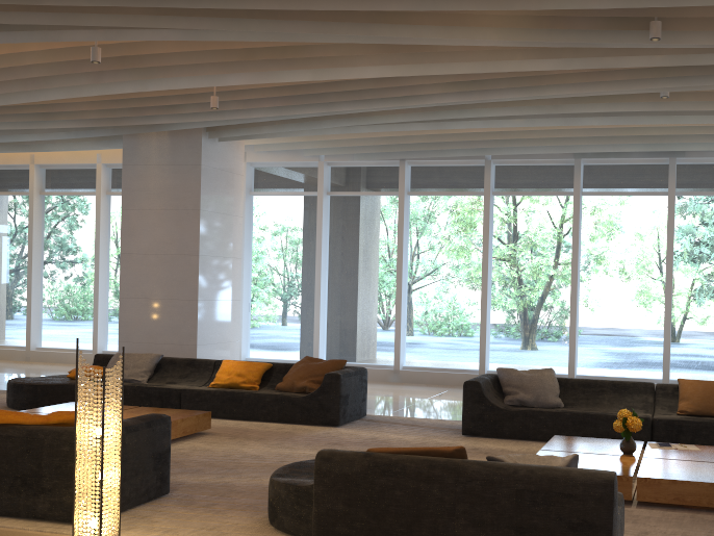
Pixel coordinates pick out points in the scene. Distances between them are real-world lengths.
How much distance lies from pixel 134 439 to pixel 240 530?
1.00 metres

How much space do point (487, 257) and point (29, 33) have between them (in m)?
7.79

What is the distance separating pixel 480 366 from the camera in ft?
46.1

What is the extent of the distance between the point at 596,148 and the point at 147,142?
633cm

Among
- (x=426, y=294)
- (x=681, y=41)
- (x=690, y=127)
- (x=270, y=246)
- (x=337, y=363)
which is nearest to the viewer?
(x=681, y=41)

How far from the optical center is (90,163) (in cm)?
1664

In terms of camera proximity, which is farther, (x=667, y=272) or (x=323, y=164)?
(x=323, y=164)

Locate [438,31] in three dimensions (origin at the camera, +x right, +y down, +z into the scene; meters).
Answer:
(0.65, -1.87, 7.37)

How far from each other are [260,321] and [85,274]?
3.47m

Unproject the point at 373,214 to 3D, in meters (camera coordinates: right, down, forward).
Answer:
(0.27, -0.85, 14.97)

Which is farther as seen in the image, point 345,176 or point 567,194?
point 345,176

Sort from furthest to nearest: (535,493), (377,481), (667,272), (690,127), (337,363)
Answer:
(667,272), (690,127), (337,363), (377,481), (535,493)

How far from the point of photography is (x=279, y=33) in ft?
25.3

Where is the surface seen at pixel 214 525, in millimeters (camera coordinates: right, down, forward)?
(-876, 1593, 5767)

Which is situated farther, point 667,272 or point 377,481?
point 667,272

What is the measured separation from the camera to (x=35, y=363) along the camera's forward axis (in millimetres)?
16577

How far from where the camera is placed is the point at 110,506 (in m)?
5.14

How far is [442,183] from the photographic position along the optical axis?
14579 mm

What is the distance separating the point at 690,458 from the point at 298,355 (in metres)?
9.09

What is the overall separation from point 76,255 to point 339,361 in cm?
811

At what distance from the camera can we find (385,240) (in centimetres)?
1488

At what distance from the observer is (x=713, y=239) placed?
516 inches

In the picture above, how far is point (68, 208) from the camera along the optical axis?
16987 millimetres
